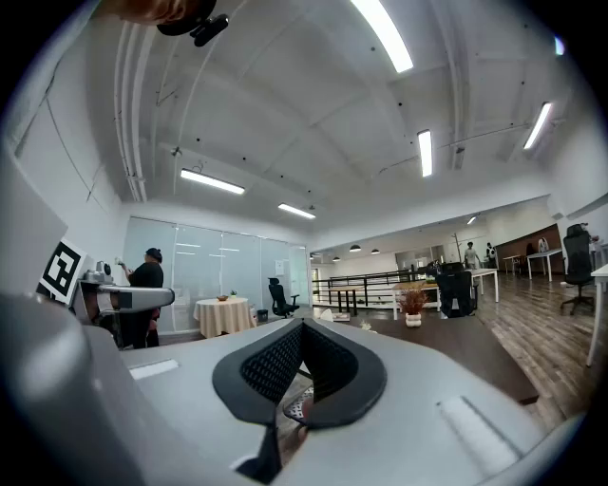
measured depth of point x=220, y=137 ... 2.085 meters.
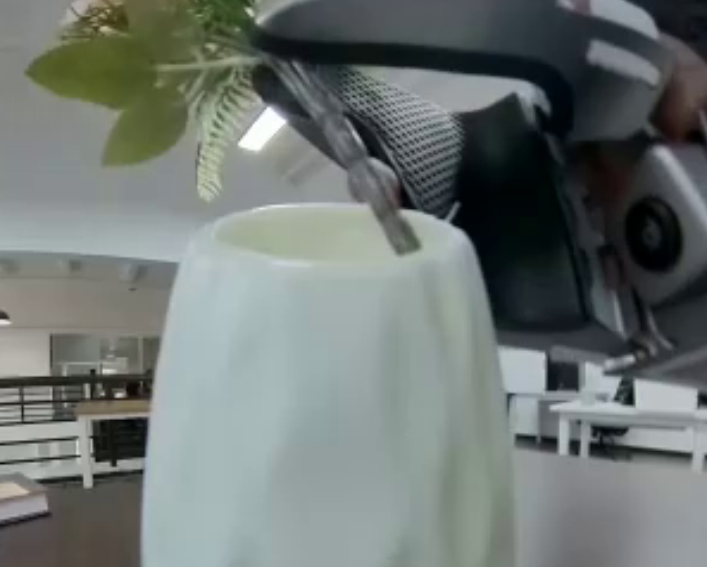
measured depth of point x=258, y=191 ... 4.266 meters.
